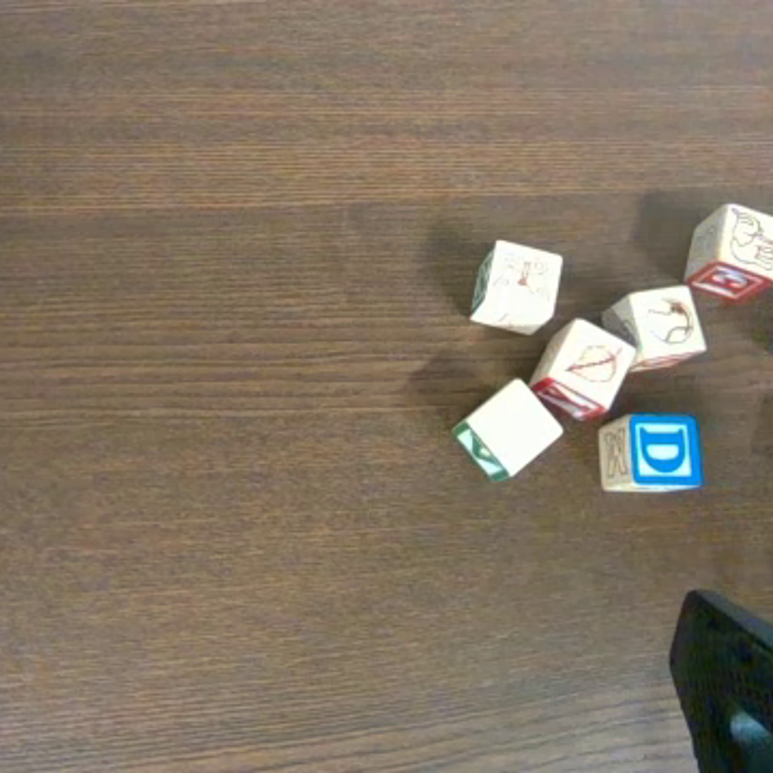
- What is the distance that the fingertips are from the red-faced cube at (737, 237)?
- 305 mm.
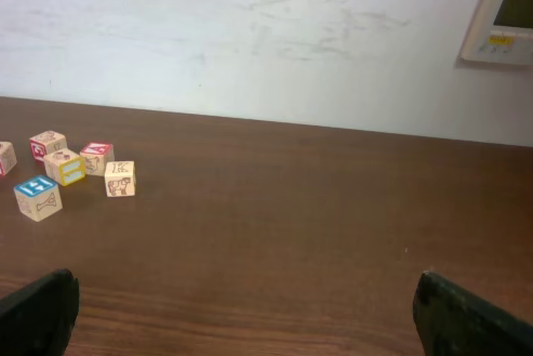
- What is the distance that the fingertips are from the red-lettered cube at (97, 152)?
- 382 mm.
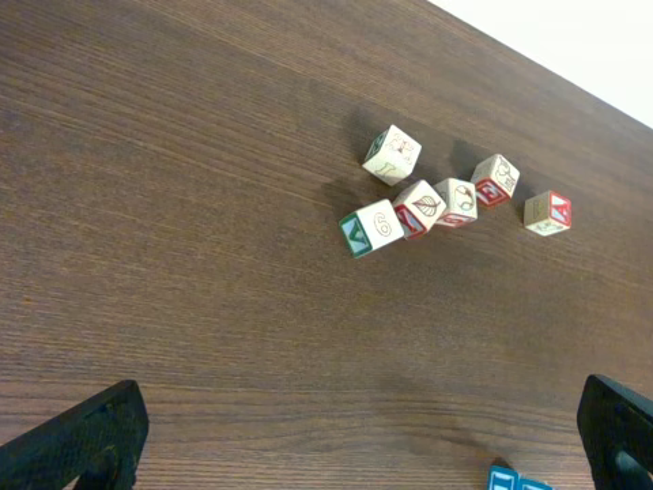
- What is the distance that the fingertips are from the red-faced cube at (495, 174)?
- 327 mm.
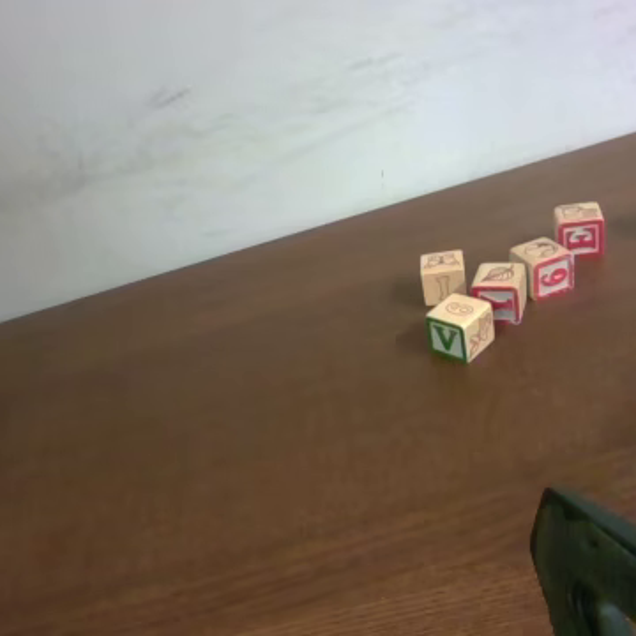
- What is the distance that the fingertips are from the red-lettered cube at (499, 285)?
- 327 mm.
